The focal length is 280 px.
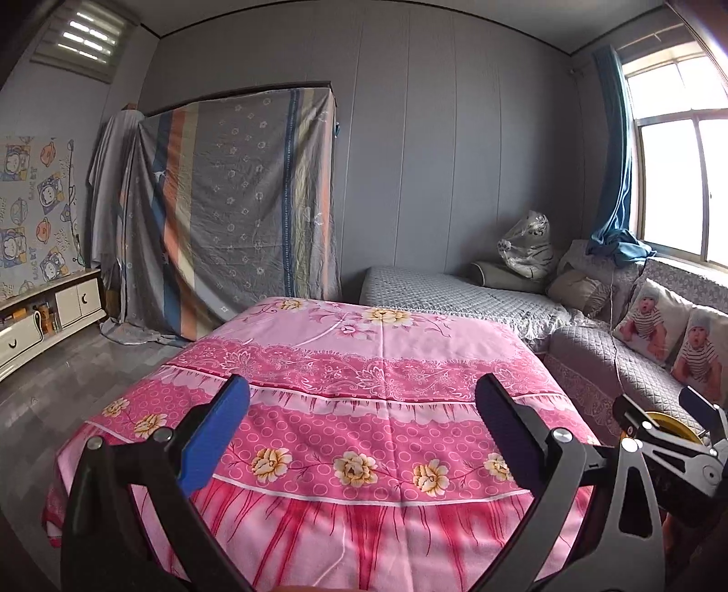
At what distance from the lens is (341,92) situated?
173.4cm

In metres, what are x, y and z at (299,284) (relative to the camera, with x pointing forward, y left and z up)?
(1.584, 0.370, 0.067)

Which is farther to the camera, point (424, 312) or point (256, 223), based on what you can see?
point (256, 223)

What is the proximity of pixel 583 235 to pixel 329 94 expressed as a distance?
7.789 ft

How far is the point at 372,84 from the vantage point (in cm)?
171.6

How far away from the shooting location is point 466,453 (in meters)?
0.280

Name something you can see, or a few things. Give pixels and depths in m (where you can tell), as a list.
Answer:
- low white cabinet (41, 324)
- pink flowered cloth (364, 364): 0.479 m
- cloth-draped cabinet (228, 219): 1.483 m

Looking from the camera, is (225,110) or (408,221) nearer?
(225,110)

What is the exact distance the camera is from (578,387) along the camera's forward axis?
861mm

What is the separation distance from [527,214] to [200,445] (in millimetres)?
2180

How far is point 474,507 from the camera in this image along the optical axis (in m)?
0.199

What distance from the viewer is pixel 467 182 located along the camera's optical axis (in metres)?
1.926

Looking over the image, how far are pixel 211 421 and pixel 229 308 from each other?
172.4cm

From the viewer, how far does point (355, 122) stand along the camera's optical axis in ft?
5.930

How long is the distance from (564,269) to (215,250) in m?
2.457

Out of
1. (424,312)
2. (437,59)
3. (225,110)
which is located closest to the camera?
(424,312)

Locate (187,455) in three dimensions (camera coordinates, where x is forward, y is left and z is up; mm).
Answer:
(59, 51, -46)

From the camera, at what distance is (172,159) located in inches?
53.51
